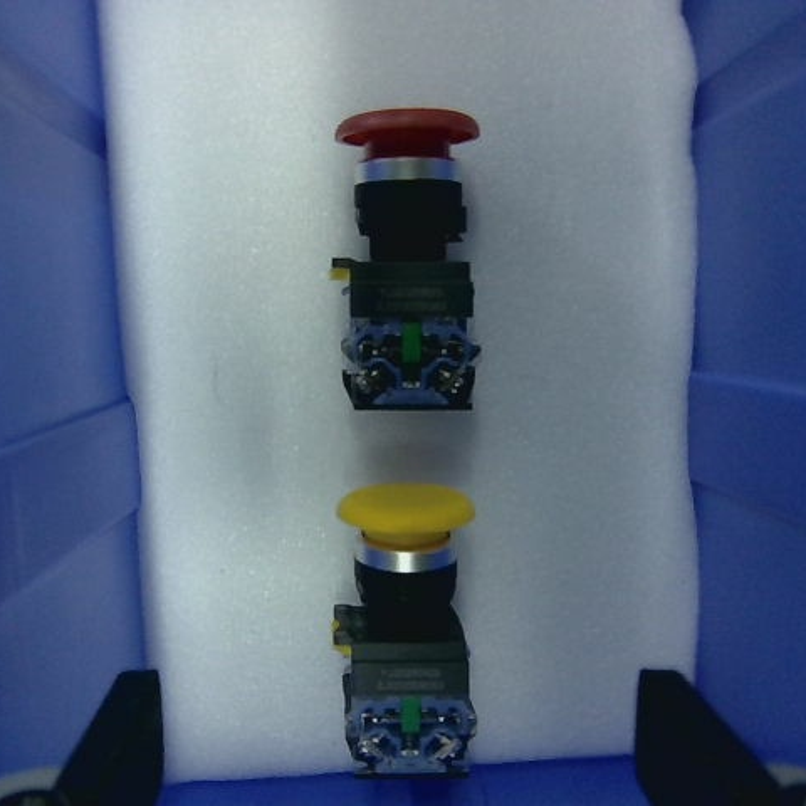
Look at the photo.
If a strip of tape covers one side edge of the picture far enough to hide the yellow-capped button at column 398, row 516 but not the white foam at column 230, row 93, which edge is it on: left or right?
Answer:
right
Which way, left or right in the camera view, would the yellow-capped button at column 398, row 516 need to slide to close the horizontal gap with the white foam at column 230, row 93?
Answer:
left
